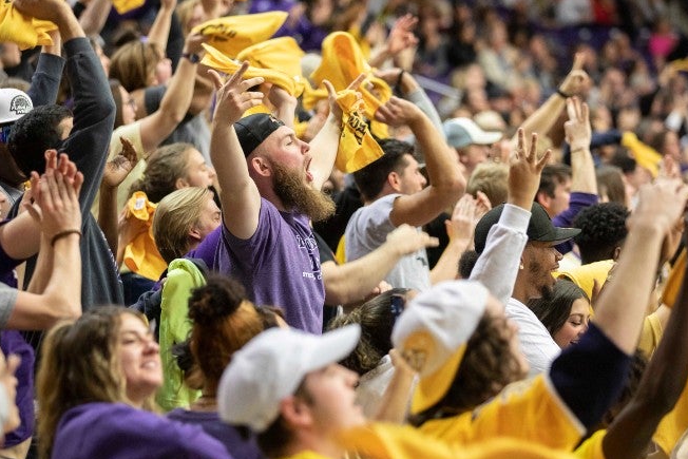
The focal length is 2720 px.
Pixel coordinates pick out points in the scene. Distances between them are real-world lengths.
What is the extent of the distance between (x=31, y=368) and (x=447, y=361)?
2033 millimetres

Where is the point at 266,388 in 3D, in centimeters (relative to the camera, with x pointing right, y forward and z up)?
(-15, 535, -31)

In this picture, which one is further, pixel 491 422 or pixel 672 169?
pixel 672 169

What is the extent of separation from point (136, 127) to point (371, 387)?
152 inches

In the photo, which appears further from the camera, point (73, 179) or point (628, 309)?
point (73, 179)

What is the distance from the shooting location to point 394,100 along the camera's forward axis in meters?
9.32

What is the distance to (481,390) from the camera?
20.2 ft

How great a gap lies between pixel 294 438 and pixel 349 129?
17.5 ft

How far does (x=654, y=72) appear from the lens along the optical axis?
32.0 meters

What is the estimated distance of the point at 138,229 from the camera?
10.8 meters

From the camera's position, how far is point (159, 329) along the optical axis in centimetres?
907

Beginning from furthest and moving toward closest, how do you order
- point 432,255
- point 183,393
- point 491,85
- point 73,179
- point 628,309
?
point 491,85 > point 432,255 > point 183,393 > point 73,179 > point 628,309

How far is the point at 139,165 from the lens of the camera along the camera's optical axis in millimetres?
12106

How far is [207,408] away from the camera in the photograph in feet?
23.3

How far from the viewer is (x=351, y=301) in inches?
383

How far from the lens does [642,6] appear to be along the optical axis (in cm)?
3556

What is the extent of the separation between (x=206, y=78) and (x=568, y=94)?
2553 millimetres

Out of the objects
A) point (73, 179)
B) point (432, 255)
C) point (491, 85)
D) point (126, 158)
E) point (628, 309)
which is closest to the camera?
point (628, 309)

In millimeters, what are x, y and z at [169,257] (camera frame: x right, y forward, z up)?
(-656, 10202, -107)

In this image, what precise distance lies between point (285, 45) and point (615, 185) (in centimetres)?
336

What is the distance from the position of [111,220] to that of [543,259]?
168 centimetres

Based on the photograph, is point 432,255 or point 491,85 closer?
point 432,255

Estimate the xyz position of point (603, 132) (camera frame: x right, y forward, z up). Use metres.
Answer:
(1.72, 18.04, 0.64)
